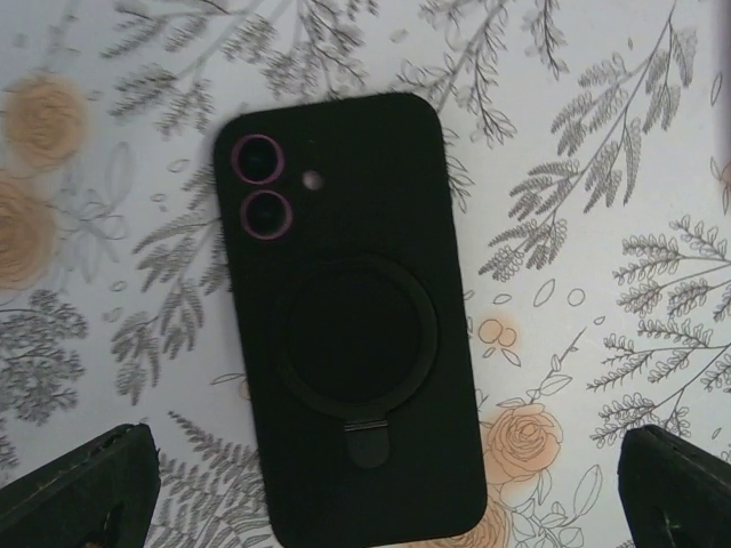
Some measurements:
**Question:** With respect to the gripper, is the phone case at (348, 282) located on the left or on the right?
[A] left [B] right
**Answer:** A

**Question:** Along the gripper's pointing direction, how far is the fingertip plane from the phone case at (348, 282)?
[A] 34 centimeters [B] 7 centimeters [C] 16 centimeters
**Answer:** B

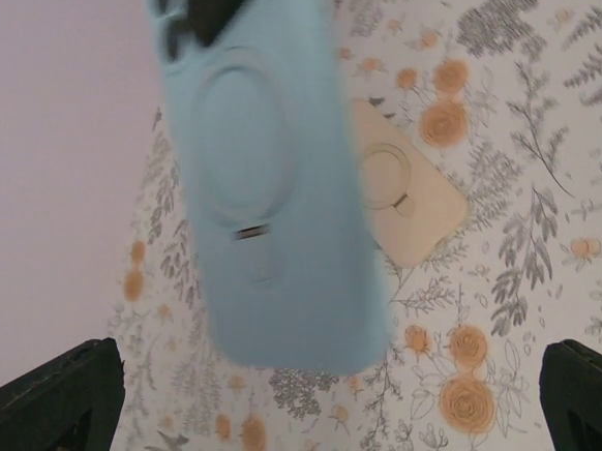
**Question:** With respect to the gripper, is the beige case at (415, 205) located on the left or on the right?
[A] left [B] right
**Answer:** B

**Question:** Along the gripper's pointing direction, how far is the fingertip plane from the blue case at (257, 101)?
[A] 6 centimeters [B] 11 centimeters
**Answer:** A

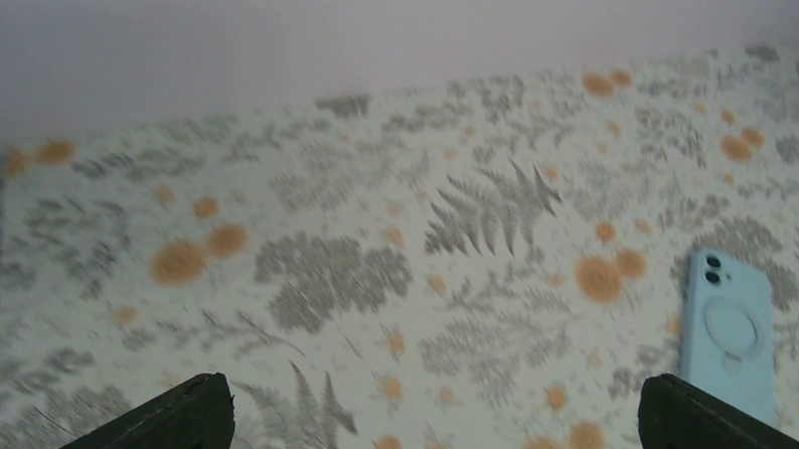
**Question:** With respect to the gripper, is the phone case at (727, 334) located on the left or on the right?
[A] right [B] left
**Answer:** A

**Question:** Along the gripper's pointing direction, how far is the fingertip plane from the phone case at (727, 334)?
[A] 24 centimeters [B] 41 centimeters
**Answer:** A

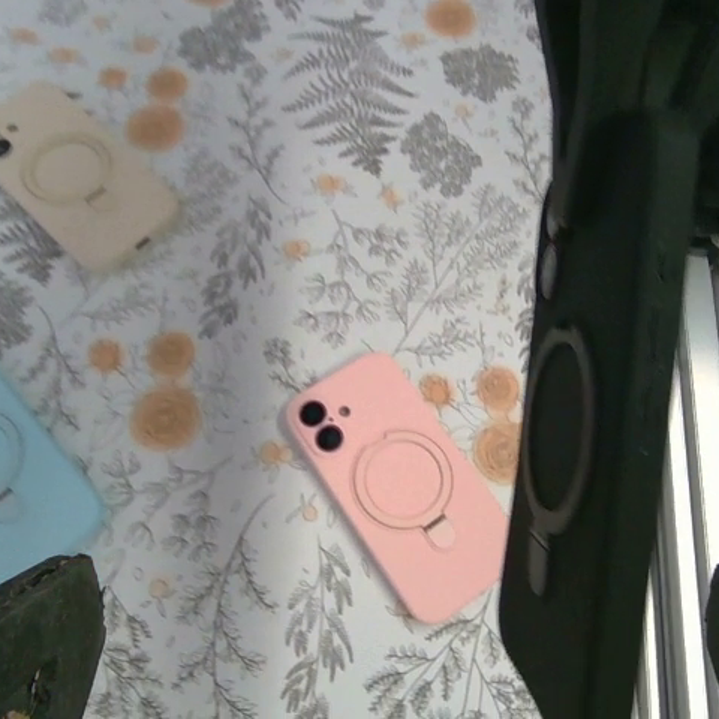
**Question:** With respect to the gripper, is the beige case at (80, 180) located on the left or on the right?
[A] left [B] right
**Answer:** A

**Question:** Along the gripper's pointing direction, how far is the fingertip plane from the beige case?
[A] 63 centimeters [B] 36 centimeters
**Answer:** B

